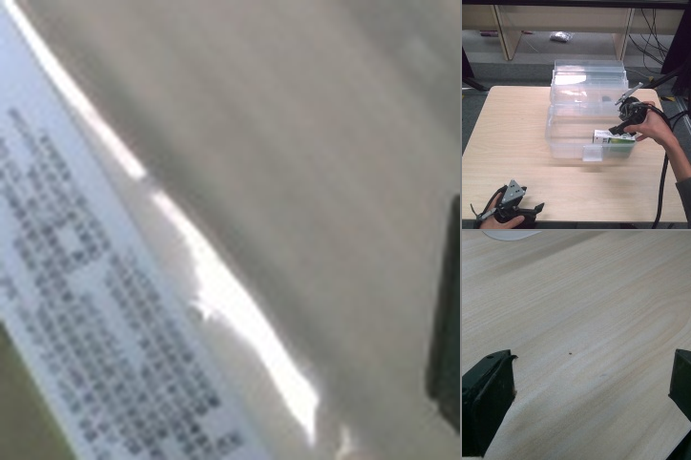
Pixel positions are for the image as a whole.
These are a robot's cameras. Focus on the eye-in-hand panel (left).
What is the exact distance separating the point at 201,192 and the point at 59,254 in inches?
4.38

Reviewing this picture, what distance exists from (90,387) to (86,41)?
0.138 metres

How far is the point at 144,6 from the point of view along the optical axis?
0.887 ft

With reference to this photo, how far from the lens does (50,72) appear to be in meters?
0.262

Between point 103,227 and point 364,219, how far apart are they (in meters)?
0.126

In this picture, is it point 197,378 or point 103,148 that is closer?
point 197,378

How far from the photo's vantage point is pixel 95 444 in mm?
151

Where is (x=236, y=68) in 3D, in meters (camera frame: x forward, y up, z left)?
(0.272, 0.045, -0.001)

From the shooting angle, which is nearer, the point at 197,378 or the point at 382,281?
the point at 197,378

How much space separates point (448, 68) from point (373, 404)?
97 mm

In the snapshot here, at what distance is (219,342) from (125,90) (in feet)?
0.239

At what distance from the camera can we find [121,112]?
263mm

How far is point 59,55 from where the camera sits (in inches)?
10.35

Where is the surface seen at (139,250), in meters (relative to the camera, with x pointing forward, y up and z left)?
(0.159, -0.003, 0.015)

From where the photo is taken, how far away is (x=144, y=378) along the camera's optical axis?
154 mm

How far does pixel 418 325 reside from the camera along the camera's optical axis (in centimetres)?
26.9

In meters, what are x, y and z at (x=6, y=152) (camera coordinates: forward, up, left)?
(0.156, 0.013, 0.037)

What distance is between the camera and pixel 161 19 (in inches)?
10.66

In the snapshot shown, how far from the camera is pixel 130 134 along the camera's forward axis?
26.3cm
